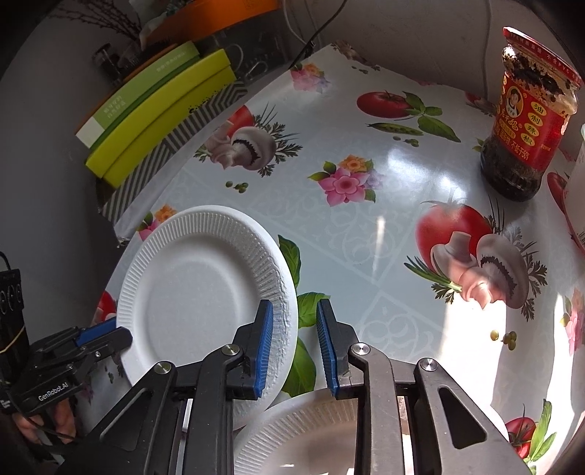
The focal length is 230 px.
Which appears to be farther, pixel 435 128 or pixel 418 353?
pixel 435 128

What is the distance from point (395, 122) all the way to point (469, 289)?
0.573 ft

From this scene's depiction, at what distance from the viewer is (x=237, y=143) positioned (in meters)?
0.212

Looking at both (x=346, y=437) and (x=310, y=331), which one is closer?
(x=346, y=437)

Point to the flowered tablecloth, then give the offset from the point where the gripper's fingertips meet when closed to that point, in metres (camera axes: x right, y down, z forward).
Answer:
[365, 227], offset (0.049, -0.051, 0.018)

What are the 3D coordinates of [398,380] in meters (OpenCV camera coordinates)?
(0.038, 0.048, 0.064)

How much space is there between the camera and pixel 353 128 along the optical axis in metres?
0.197

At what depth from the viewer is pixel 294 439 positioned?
91mm

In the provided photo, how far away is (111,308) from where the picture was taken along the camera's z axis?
0.601 feet

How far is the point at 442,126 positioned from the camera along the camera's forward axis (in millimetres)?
170

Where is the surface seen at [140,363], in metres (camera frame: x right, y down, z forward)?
(-0.129, 0.098, 0.141)

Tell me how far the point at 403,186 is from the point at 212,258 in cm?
15.6

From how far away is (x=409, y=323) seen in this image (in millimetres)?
112

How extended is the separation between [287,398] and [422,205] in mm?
158

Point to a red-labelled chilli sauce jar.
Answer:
[527, 124]

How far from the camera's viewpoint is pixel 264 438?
0.304 feet

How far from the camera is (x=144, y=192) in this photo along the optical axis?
0.924 ft

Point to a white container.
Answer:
(577, 204)

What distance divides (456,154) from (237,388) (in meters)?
0.231

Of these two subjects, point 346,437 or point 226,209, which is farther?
point 226,209
